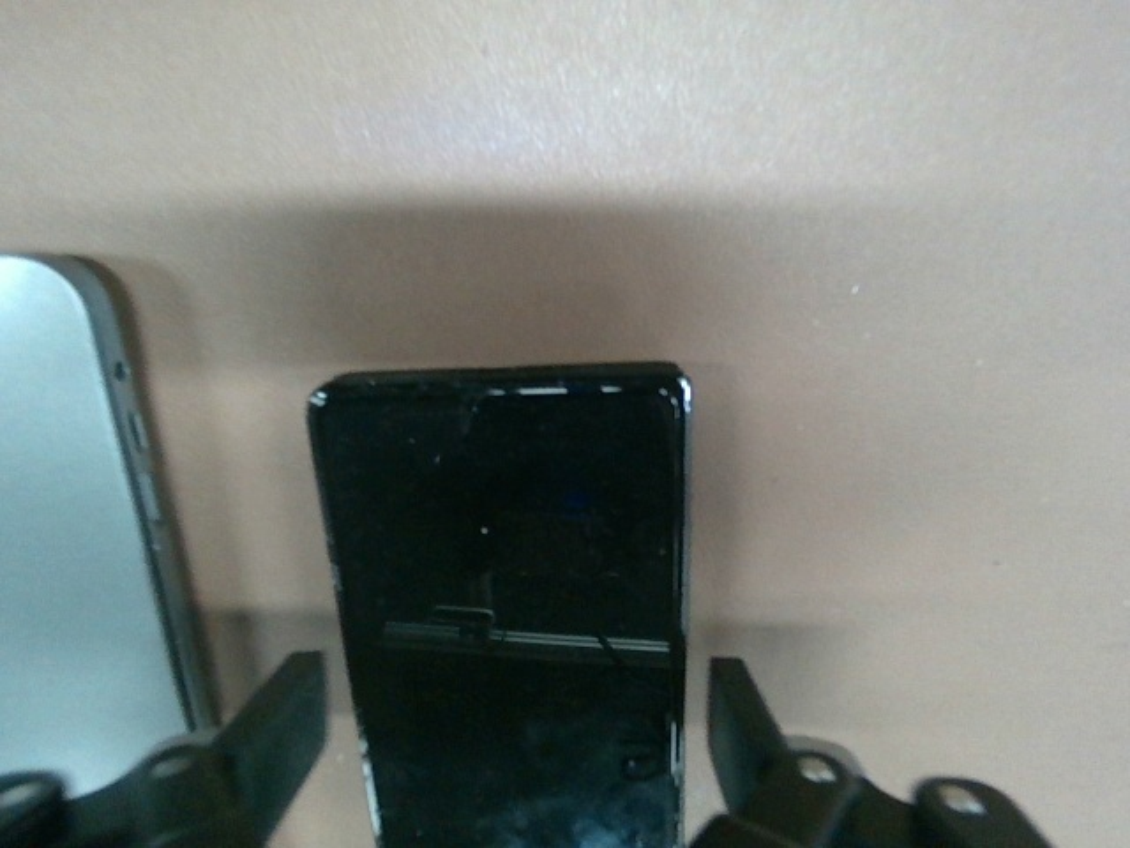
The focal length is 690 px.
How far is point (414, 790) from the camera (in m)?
0.153
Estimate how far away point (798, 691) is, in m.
0.157
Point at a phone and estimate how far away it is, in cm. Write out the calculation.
Position in the image: (504, 507)
Edges: (338, 605), (685, 605)
Apparent size = 685 - 338 = 347 px
Real size ≈ 7.1 cm
Distance from the camera = focal length * real size / apparent size = 690 * 7.1 / 347 = 14.1 cm
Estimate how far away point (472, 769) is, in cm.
15.0
